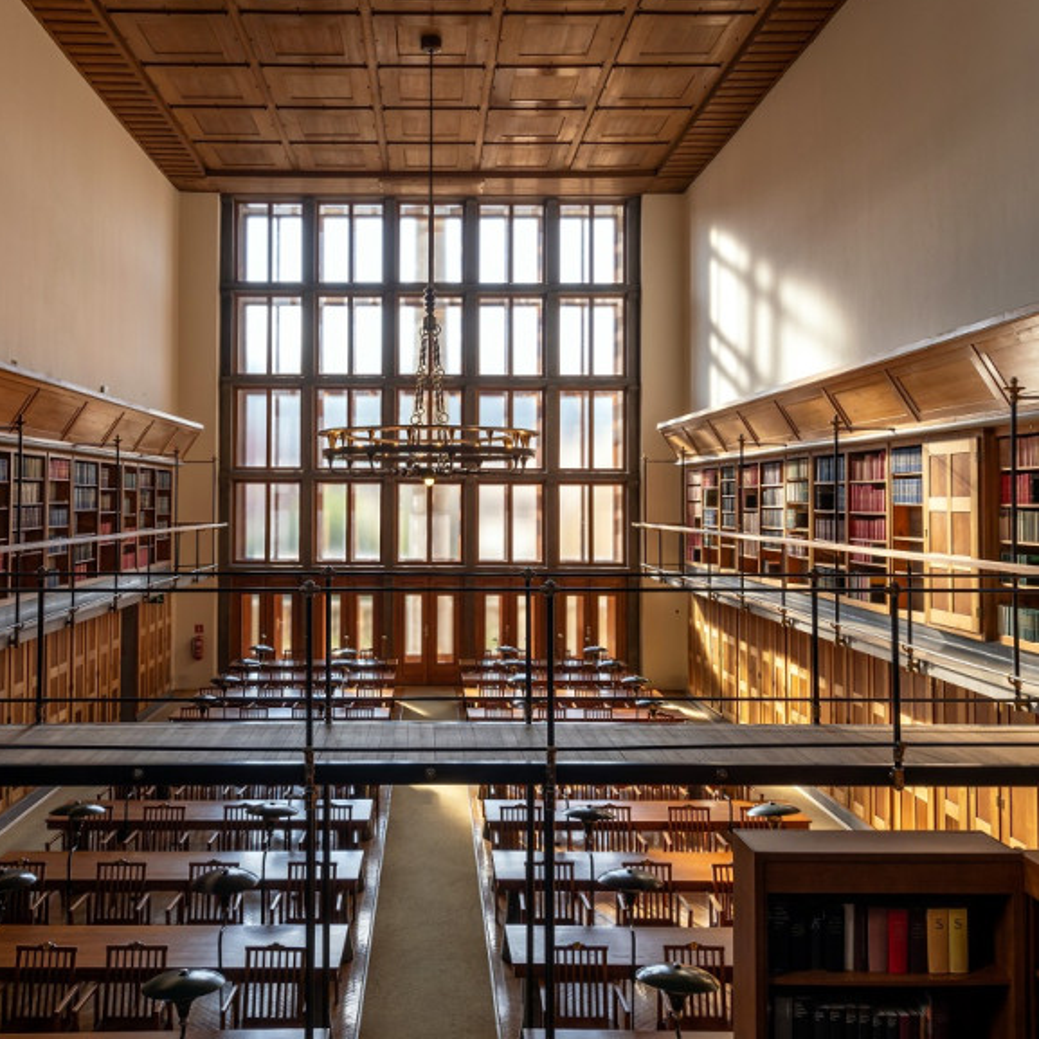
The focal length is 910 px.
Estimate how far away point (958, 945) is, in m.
3.689
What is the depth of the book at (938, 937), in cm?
368.9
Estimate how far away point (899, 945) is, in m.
3.699
